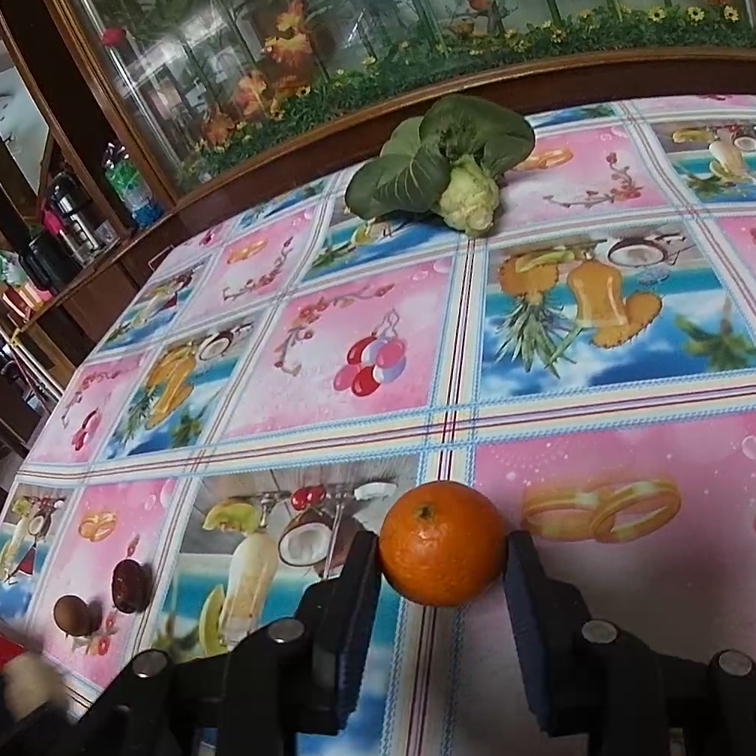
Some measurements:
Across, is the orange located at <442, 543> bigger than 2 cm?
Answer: Yes
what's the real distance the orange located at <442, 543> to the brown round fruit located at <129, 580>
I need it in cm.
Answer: 17.0 cm
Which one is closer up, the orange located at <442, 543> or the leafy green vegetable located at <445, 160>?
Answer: The orange
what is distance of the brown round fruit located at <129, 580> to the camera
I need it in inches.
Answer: 6.9 in
